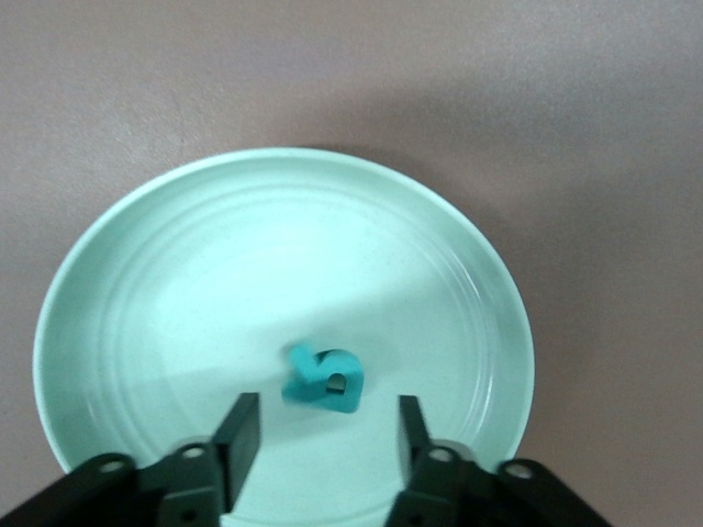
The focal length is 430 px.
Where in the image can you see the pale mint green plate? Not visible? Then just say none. (165, 286)
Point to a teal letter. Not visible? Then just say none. (322, 379)
